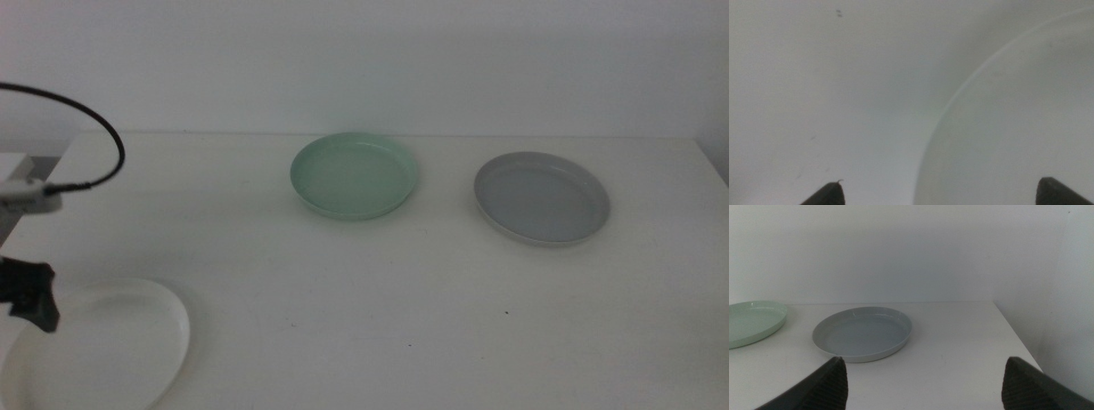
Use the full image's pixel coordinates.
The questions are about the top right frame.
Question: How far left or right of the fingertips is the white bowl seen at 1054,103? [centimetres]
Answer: Right: 5.7 cm.

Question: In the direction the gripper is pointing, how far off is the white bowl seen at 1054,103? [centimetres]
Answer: 4.6 cm.

